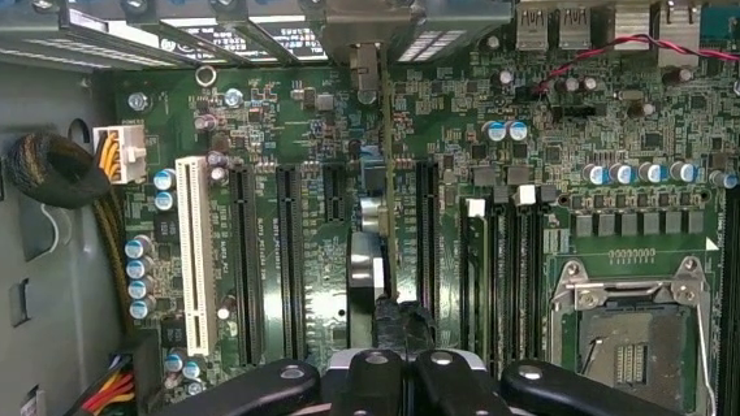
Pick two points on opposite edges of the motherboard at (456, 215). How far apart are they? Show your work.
Actual span ≈ 27.4 cm
Endpoints: (125, 202), (724, 226)
Span in pixels = √((724 - 125)² + (226 - 202)²) = 599 px
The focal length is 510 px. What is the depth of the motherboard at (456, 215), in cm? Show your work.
Distance from the camera = focal length × actual span / span in pixels = 510 × 27.4 / 599 = 23.3 cm
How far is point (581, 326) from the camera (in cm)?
23.7
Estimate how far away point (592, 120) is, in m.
0.230
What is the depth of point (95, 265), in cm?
21.6
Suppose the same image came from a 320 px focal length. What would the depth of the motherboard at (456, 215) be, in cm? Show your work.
Distance from the camera = focal length × actual span / span in pixels = 320 × 27.4 / 599 = 14.6 cm
